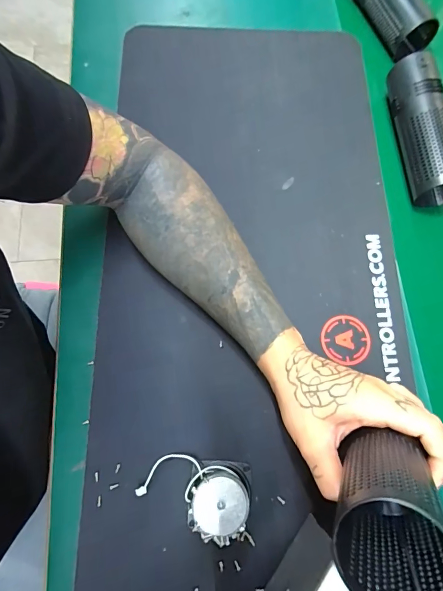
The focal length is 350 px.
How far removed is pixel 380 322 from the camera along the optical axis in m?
0.348

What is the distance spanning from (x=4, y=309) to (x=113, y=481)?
171 millimetres

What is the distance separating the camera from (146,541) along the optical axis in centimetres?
29.6

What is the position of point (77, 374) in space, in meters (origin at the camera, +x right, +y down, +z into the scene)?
(-0.133, 0.073, 0.330)

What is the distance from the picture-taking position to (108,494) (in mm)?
301

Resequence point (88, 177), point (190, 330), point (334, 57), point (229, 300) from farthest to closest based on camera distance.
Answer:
point (334, 57) > point (190, 330) > point (229, 300) > point (88, 177)

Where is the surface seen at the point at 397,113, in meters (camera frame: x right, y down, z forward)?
(0.209, -0.216, 0.399)

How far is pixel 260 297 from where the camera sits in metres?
0.292

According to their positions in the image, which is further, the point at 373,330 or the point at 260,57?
the point at 260,57

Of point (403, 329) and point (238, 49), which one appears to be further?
point (238, 49)

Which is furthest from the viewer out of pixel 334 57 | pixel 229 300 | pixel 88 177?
pixel 334 57

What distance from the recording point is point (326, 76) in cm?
43.5

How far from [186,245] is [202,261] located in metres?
0.019

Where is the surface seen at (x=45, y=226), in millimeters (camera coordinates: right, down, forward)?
(-557, -220, 1115)

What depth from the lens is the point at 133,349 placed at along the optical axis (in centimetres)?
33.4

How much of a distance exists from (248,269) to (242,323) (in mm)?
47

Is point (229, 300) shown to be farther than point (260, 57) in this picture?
No

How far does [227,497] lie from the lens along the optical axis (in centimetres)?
27.9

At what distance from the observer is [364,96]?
44.8cm

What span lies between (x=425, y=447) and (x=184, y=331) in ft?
0.697

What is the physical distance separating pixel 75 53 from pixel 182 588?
0.592m

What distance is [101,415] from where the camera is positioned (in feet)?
1.041

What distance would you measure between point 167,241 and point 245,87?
267 millimetres
